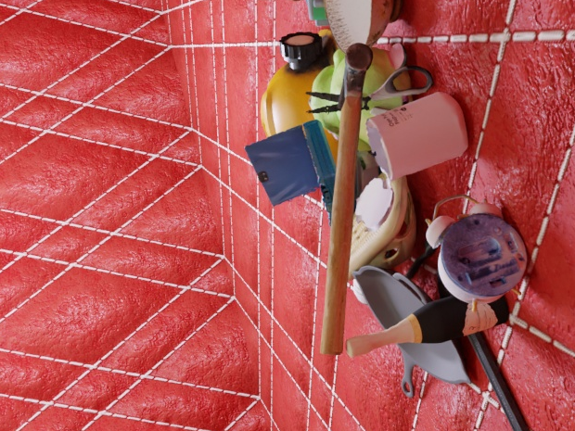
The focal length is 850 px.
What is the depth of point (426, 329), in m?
0.912
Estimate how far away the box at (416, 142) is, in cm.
96.9
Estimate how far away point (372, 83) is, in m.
1.065
